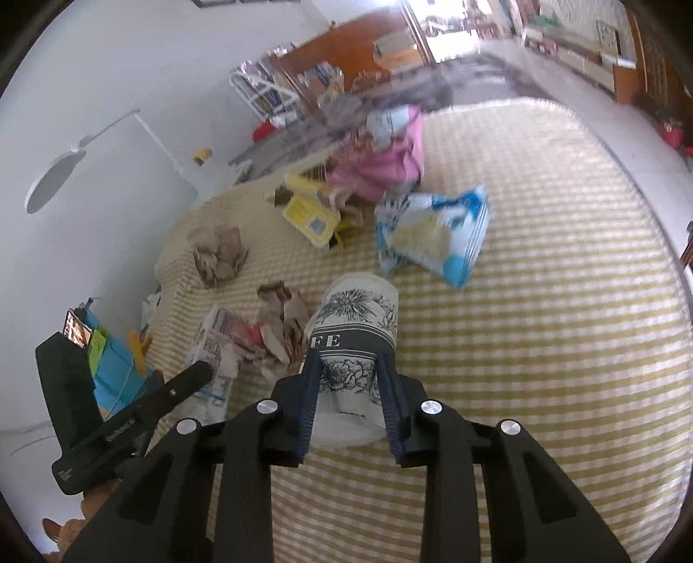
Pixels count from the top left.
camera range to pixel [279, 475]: 0.168 m
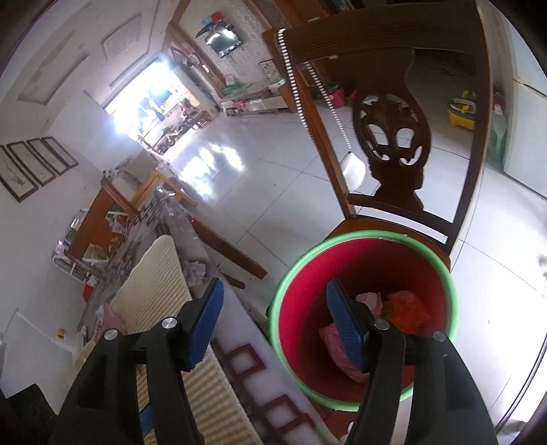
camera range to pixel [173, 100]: 3.930 m
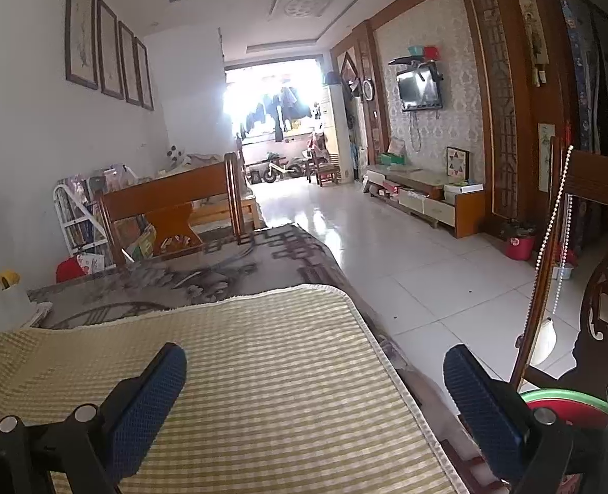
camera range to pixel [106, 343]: 0.411 m
